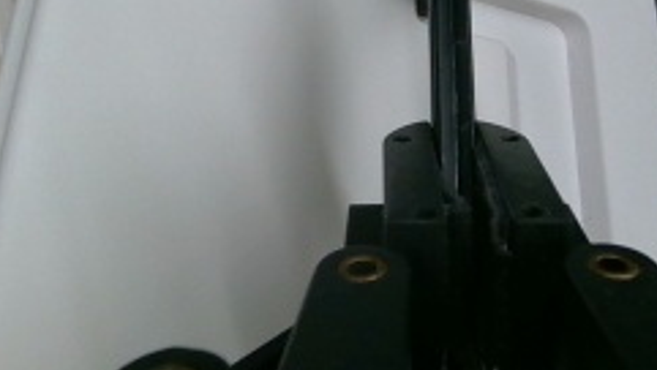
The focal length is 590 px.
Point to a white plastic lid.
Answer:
[233, 77]

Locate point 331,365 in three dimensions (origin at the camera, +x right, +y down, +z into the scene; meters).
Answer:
(0.001, 0.017, 0.058)

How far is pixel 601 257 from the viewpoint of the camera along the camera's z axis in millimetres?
71

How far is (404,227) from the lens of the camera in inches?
3.07

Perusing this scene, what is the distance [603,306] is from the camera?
0.063m

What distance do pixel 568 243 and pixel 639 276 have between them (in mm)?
10

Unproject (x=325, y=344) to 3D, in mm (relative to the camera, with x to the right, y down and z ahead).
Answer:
(0, 16, 61)

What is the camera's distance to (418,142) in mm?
105

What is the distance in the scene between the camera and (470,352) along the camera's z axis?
0.285 feet

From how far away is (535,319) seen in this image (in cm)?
7.8

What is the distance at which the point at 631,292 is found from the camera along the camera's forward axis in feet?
0.212

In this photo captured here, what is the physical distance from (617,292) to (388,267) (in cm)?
2.6

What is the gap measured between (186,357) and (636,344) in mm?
45

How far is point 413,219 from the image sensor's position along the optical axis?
0.258 ft

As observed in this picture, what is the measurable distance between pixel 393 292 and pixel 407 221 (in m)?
0.013
